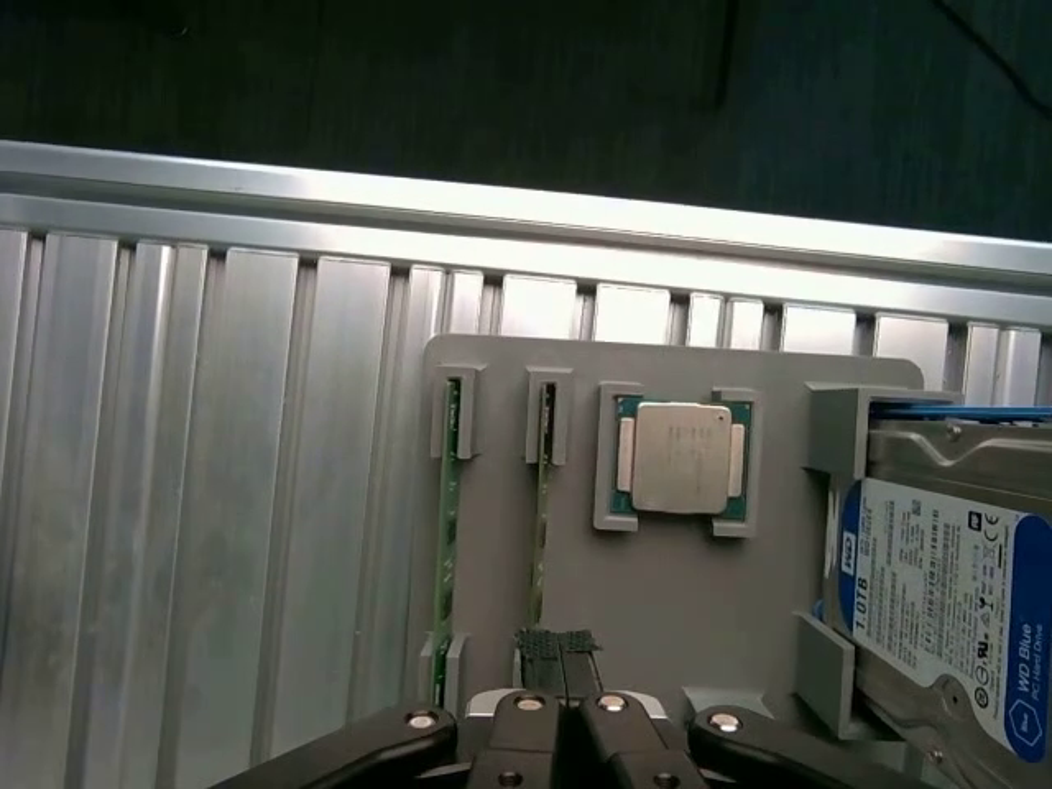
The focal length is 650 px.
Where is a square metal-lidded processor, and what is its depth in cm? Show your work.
Pixel: (681, 464)
Endpoints: (678, 511), (684, 403)
Span in pixels = sqrt((684 - 678)**2 + (511 - 403)**2) = 108 px
Real span ~ 4.2 cm
Distance = focal length * real span / span in pixels = 650 * 4.2 / 108 = 25.3 cm
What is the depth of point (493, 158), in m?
1.110
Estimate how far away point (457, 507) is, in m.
0.263
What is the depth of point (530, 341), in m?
0.269
